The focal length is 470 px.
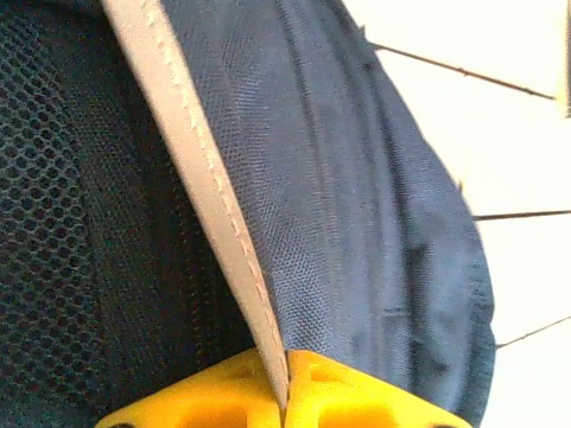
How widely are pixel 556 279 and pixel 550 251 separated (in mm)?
30

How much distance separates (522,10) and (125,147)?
38.5cm

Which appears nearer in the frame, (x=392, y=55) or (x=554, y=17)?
(x=392, y=55)

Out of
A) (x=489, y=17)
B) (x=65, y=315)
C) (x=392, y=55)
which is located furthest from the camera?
(x=489, y=17)

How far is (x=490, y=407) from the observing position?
35.8 centimetres

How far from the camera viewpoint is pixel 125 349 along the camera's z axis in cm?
9.0

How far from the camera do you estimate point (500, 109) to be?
0.353m

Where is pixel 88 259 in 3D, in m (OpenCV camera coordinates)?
(-0.038, 0.009, 0.090)

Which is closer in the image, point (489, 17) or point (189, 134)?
point (189, 134)

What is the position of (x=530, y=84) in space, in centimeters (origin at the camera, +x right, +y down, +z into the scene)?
(19.9, -10.5, 38.3)

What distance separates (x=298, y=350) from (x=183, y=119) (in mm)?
51

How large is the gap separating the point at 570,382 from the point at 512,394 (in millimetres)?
121

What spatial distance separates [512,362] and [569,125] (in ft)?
0.735

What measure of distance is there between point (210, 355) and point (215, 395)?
0.065 feet

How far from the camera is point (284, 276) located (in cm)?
9.4

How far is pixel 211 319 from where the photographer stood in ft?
0.297

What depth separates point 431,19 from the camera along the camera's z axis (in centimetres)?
29.4

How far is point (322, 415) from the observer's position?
71mm

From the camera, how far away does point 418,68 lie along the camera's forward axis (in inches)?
11.27

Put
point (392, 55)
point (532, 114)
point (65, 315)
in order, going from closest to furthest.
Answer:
point (65, 315)
point (392, 55)
point (532, 114)

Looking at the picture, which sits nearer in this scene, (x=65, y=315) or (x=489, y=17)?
(x=65, y=315)

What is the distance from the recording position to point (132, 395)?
0.297ft

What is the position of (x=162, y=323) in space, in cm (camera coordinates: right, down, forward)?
(-2.4, 2.1, 9.1)
